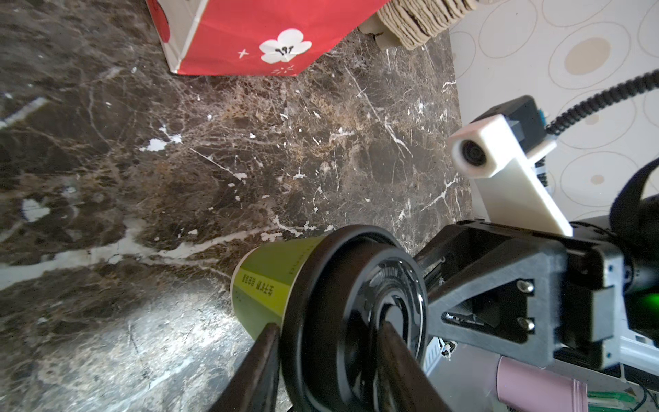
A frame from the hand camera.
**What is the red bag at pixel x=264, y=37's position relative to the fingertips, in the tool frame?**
left by 3.7 cm, up by 11.0 cm, forward by 10.3 cm

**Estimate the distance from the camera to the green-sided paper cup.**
~13.0 cm

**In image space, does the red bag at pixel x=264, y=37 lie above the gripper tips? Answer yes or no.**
yes

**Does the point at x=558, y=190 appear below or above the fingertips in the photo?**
above

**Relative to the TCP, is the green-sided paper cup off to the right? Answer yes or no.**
no

